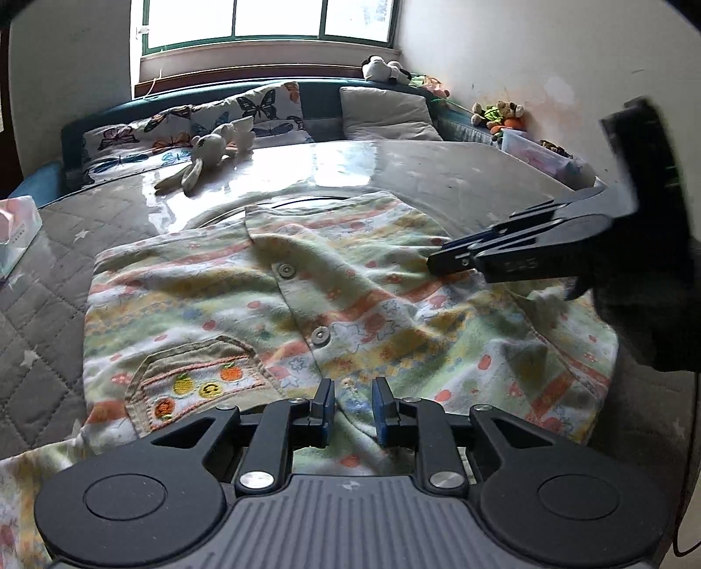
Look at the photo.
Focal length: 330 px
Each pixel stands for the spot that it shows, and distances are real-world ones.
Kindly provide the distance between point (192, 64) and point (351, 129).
approx 125.1 centimetres
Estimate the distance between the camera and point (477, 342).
That's 20.1 centimetres.
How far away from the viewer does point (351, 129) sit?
It's roughly 165.7 centimetres from the lens.
